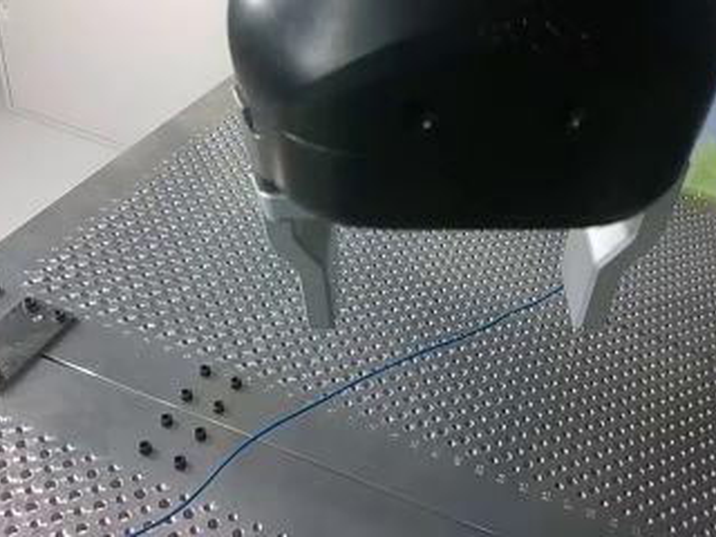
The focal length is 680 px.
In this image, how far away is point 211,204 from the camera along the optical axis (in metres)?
0.804

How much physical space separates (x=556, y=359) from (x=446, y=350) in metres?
0.120

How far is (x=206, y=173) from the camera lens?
84.9 cm

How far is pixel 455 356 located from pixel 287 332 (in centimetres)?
16.9

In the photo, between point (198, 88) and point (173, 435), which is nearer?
point (173, 435)

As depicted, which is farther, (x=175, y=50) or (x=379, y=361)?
(x=175, y=50)

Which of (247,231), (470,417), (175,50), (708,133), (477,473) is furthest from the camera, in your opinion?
(175,50)

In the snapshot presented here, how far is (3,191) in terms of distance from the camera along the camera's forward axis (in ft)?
6.085

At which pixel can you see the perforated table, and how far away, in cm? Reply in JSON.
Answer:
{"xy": [614, 446], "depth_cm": 62.2}

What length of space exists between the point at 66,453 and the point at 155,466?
6.7 cm

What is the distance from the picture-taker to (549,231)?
886mm

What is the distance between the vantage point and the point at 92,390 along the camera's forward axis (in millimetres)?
579

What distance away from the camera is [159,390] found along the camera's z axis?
0.590 m

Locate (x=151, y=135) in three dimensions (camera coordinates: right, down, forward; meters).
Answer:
(-0.262, -0.169, 0.892)

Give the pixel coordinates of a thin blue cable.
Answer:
(368, 374)

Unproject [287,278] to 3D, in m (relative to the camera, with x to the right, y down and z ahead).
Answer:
(-0.074, 0.011, 0.727)

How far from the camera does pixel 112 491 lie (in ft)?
1.685

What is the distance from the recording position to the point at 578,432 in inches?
24.72

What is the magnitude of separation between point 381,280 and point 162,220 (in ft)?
0.820
